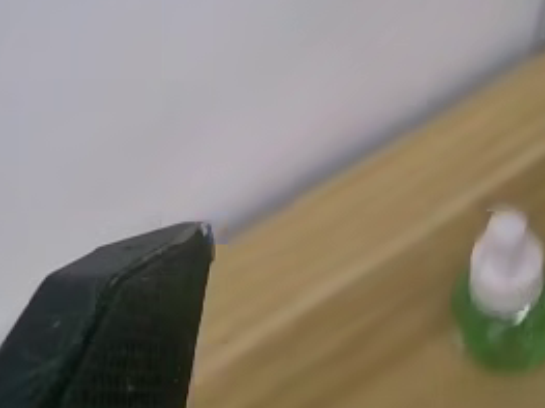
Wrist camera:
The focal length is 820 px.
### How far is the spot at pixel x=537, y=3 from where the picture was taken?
Close to 38.1 cm.

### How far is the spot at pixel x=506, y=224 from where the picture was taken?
Close to 26.9 cm.

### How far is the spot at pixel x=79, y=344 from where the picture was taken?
Close to 7.2 cm.

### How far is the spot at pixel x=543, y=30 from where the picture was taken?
Close to 39.8 cm.

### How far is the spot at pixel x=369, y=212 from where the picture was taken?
Close to 38.5 cm.

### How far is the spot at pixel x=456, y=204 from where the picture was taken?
Close to 37.4 cm.

